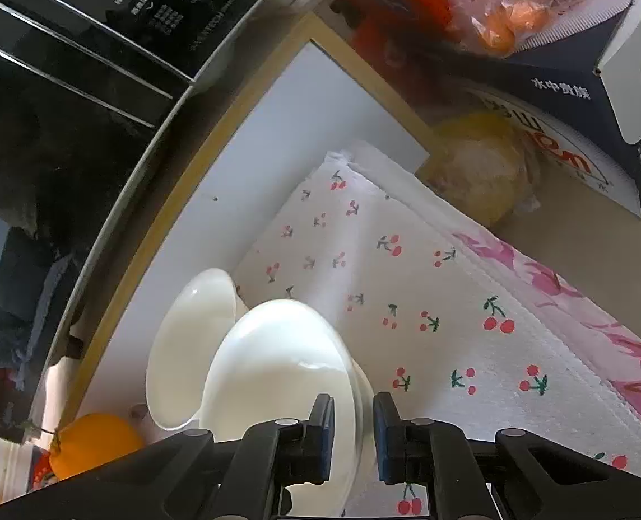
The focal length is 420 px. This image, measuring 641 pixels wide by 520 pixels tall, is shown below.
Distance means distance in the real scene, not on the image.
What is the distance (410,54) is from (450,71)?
3.67 inches

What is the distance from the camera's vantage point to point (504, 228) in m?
0.529

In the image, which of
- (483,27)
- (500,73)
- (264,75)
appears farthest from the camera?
(500,73)

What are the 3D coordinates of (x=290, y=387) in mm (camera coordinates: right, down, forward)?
(-14, 57, 182)

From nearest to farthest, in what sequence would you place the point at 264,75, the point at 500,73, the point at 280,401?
1. the point at 280,401
2. the point at 264,75
3. the point at 500,73

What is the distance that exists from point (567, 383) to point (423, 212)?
120 millimetres

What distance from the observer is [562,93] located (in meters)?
0.315

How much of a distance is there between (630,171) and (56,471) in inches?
24.71

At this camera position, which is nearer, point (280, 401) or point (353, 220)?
point (280, 401)

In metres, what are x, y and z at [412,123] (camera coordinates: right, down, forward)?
(0.082, -0.126, 0.361)

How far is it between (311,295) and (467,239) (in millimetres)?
107

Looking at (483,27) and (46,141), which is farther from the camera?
(483,27)

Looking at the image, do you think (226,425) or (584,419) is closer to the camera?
(584,419)

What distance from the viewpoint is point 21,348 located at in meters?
0.271

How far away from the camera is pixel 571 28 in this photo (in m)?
0.287

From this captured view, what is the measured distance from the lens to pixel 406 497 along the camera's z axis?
0.156 metres

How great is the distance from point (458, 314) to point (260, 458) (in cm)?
12.4

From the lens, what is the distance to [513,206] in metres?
0.502

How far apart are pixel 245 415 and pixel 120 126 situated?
189mm

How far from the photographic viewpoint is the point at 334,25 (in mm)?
531

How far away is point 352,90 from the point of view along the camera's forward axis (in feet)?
1.065

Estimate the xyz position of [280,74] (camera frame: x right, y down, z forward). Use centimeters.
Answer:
(-3.2, -14.3, 29.9)

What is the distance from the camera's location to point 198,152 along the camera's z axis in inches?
12.06
